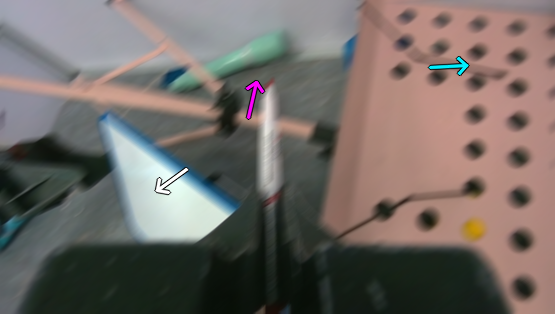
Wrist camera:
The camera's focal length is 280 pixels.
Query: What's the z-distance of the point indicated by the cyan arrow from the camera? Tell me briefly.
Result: Around 333 millimetres.
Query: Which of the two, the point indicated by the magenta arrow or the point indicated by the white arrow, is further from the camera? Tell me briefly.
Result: Looks like the point indicated by the magenta arrow.
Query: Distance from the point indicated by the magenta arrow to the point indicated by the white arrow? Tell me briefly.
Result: Around 269 millimetres, point to point.
